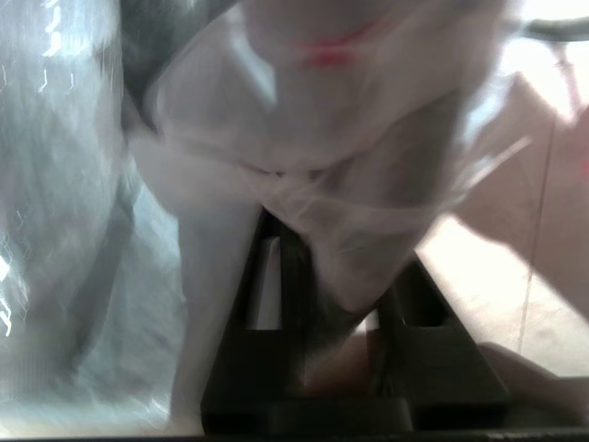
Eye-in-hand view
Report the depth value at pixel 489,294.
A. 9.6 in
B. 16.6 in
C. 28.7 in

B

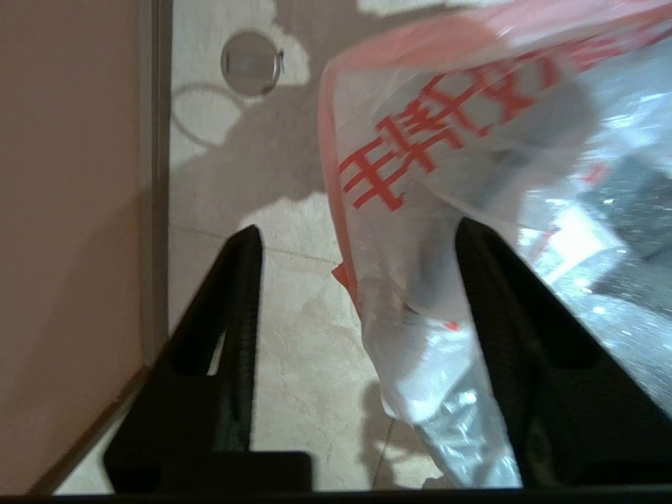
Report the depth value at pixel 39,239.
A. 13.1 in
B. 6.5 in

A

